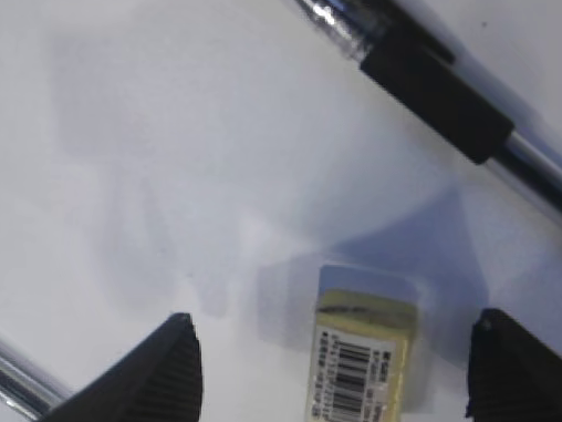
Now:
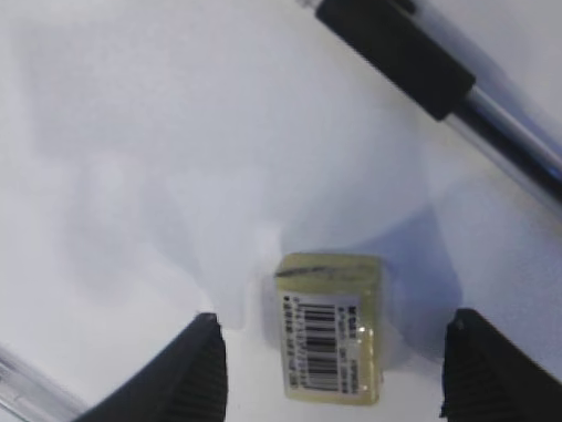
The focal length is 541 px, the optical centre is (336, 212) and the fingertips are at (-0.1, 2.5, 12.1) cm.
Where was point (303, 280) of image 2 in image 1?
[344, 319]
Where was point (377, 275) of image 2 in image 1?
[414, 324]
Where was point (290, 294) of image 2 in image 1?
[329, 330]
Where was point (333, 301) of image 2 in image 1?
[370, 344]
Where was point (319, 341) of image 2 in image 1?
[348, 379]
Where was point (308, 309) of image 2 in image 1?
[344, 348]
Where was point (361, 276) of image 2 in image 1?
[399, 324]
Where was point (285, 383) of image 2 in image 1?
[307, 412]
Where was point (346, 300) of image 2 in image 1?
[383, 345]
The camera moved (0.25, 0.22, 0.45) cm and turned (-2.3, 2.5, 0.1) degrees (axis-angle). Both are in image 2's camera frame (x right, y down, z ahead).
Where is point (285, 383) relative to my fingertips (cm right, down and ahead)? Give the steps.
Same point in image 1: (307, 412)
Lens distortion: small
Corrected for the turn = (307, 412) rotated by (2.3, -2.5, -0.1) degrees = (284, 388)
Disparity in y = 388 − 383 = 5 px, too small to triangulate
Depth ≈ 12.7 cm
Right of the camera = (x − centre x) × depth / focal length = (285 − 336) × 12.7 / 541 = -1.2 cm
Down from the camera = (y − centre y) × depth / focal length = (383 − 212) × 12.7 / 541 = 4.0 cm
Offset = (right, down, depth) − fingertips = (-1.2, 4.0, 12.7) − (-0.1, 2.5, 12.1) = (-1.1, 1.5, 0.6) cm
Is that point where the fingertips would close? maybe
